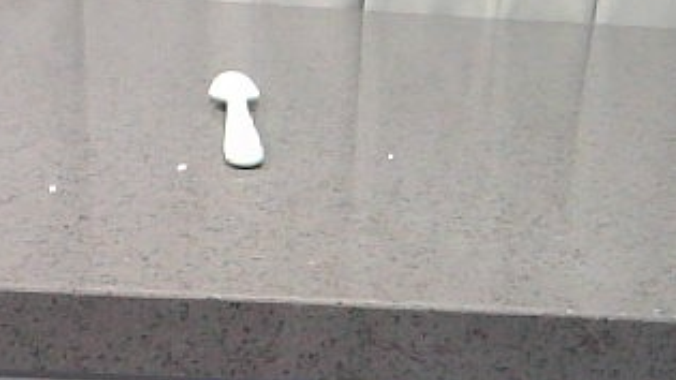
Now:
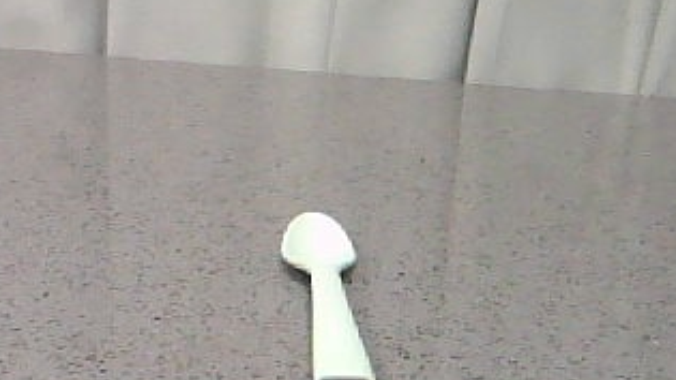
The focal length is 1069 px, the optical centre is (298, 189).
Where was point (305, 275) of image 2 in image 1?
[223, 105]
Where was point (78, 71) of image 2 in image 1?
[59, 1]
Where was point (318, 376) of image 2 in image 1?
[226, 149]
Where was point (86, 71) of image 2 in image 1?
[66, 1]
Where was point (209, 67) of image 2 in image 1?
[163, 0]
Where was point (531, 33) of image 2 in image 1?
out of view
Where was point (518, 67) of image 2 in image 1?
out of view
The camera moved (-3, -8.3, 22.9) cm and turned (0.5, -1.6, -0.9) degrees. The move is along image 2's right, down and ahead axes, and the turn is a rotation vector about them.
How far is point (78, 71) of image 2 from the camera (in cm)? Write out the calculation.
Same point in image 1: (59, 1)
Lens distortion: small
Without the rotation = (59, 1) rotated by (-0.5, 1.6, 0.9) degrees = (93, 8)
Disparity in y = 8 − 71 = -63 px
Pixels from centre = 8 − 189 = -181 px
Depth = (focal length × move down − pixels from centre × move ahead) / disparity = (1069 × (-8.3) − (-181) × 22.9) / (-63) = (-8872.7 − (-4144.9)) / (-63) = -4727.8 / (-63) = 75.0 cm
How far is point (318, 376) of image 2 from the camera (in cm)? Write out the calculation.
Same point in image 1: (226, 149)
Lens distortion: small
Without the rotation = (226, 149) rotated by (-0.5, 1.6, 0.9) degrees = (257, 158)
Disparity in y = 158 − 376 = -218 px
Pixels from centre = 158 − 189 = -31 px
Depth = (focal length × move down − pixels from centre × move ahead) / disparity = (1069 × (-8.3) − (-31) × 22.9) / (-218) = (-8872.7 − (-709.9)) / (-218) = -8162.8 / (-218) = 37.4 cm
